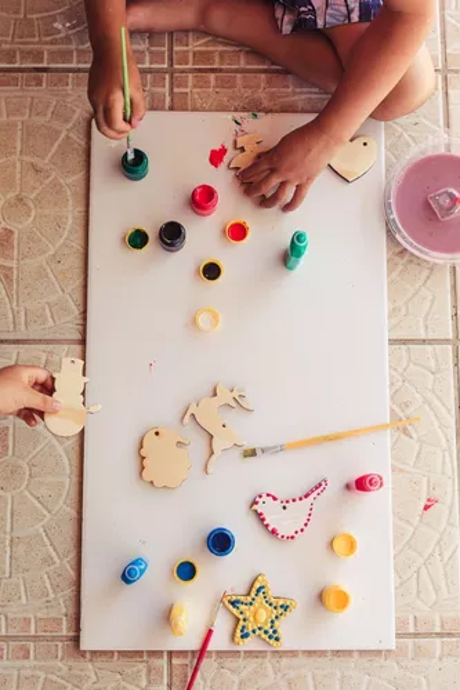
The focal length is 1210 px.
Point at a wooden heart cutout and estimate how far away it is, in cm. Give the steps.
Pixel: (355, 159)
Edges: (337, 174), (375, 142)
Apparent size = √((375 − 337)² + (174 − 142)²) = 50 px
Physical size ≈ 5.2 cm
Distance from the camera = focal length × physical size / apparent size = 1210 × 5.2 / 50 = 125.8 cm
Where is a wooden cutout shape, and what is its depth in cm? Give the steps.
Pixel: (216, 421)
Edges: (209, 474), (221, 384)
Apparent size = √((221 − 209)² + (474 − 384)²) = 91 px
Physical size ≈ 9.3 cm
Distance from the camera = focal length × physical size / apparent size = 1210 × 9.3 / 91 = 123.7 cm
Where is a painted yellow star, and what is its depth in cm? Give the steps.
Pixel: (259, 613)
Edges: (249, 594), (276, 646)
Apparent size = √((276 − 249)² + (646 − 594)²) = 59 px
Physical size ≈ 6.0 cm
Distance from the camera = focal length × physical size / apparent size = 1210 × 6.0 / 59 = 123.1 cm
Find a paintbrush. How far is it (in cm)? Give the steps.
Pixel: (326, 438)
Edges: (243, 456), (419, 420)
Apparent size = √((419 − 243)² + (456 − 420)²) = 180 px
Physical size ≈ 18.4 cm
Distance from the camera = focal length × physical size / apparent size = 1210 × 18.4 / 180 = 123.7 cm
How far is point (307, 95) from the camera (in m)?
1.303
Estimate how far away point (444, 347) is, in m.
1.283
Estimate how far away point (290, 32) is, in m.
1.282
